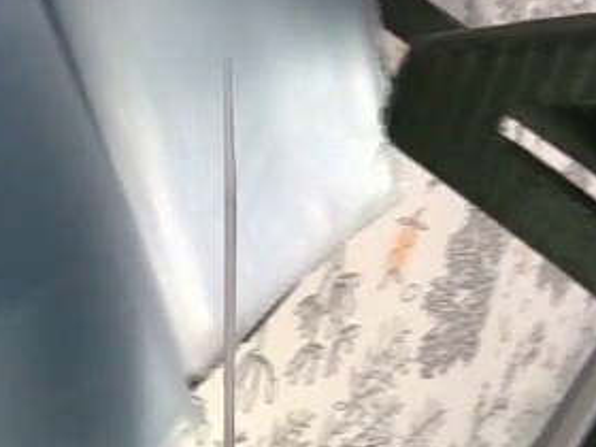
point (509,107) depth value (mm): 126
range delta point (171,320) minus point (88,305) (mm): 23
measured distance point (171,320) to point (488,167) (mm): 56
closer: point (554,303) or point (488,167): point (488,167)
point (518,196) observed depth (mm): 131
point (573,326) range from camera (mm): 396
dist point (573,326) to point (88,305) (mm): 306
